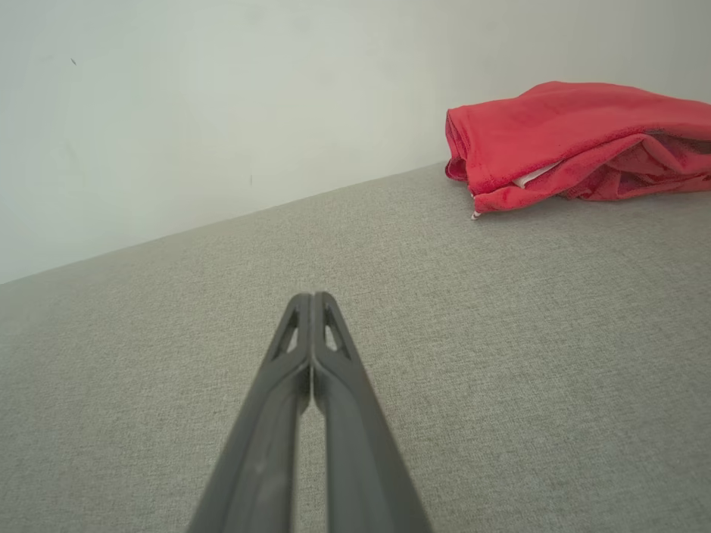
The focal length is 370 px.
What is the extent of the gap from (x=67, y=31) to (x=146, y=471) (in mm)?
636

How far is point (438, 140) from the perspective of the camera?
0.638 m

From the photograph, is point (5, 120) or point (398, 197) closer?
point (398, 197)

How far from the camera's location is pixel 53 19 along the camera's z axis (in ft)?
1.666

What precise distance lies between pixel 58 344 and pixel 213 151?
1.317 feet

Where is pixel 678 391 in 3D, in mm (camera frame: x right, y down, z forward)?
(157, 61, 184)

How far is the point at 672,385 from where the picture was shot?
0.187m

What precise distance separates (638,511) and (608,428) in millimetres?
36

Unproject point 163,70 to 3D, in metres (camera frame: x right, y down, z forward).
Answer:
(-0.290, -0.296, 0.554)

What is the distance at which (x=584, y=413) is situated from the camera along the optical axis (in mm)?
183

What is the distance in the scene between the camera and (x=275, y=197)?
2.163ft

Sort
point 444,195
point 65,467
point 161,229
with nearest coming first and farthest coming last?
point 65,467 < point 444,195 < point 161,229

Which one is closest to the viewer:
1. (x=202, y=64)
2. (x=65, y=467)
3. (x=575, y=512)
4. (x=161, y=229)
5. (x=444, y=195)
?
(x=575, y=512)

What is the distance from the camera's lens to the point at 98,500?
0.615ft

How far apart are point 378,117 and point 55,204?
1.920 ft

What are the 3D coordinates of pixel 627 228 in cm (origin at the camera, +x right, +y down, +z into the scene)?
(20.2, -2.8, 29.3)

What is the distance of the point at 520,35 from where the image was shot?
578 millimetres

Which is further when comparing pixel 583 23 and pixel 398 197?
pixel 583 23

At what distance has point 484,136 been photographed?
36.7cm

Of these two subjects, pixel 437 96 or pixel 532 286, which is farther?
pixel 437 96

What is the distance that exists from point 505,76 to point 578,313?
49.4cm

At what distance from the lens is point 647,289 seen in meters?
0.240

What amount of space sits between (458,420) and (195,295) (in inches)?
9.74
